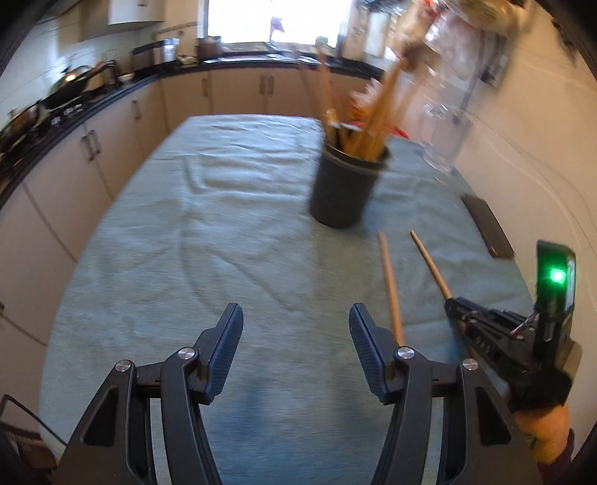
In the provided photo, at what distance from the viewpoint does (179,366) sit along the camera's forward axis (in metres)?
0.066

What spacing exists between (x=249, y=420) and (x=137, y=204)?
12.00 inches

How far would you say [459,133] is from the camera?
373 mm

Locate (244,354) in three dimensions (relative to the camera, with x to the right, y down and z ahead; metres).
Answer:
(-0.044, 0.089, 0.176)

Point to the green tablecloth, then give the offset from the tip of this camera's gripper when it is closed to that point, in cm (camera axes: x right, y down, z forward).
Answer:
(187, 224), offset (-13.4, -6.4, 12.7)

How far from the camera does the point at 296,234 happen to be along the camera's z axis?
0.876 feet

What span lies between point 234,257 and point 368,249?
154mm

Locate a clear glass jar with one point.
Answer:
(444, 137)

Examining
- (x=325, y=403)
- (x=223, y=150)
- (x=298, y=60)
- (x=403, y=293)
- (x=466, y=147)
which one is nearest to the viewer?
(x=325, y=403)

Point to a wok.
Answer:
(74, 83)

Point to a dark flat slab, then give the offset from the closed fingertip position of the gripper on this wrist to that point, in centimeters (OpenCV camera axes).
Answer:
[489, 227], offset (37.3, -7.5, 19.6)

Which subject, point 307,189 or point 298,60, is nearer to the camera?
point 307,189

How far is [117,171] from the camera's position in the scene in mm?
869

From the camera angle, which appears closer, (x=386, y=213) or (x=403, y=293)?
(x=403, y=293)

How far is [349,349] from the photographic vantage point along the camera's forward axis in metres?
0.189

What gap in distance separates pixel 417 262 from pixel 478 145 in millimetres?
560

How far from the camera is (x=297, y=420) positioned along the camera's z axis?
0.473 feet

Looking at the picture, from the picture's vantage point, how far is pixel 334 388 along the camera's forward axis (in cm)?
16.5

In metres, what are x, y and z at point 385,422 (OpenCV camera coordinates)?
(0.077, 0.149, 0.144)

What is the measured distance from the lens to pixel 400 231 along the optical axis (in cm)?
29.3

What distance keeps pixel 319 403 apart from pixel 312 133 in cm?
48.1

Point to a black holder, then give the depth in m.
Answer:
(344,186), 0.231 m
